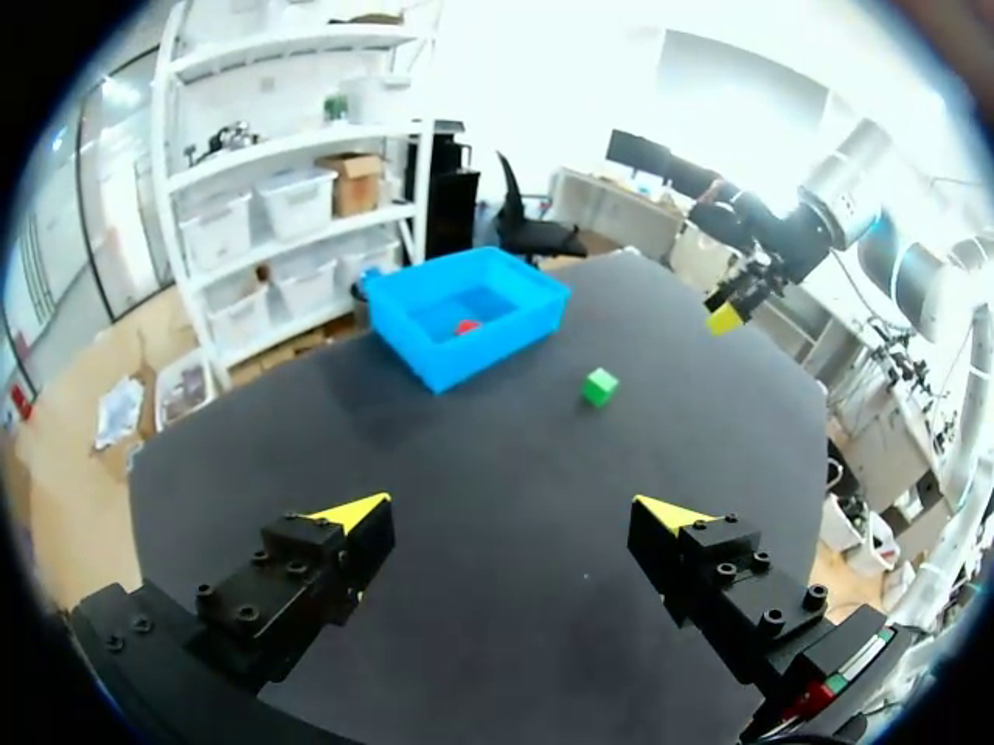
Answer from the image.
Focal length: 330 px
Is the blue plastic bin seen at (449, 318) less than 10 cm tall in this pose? yes
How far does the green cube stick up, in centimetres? approx. 2.7 cm
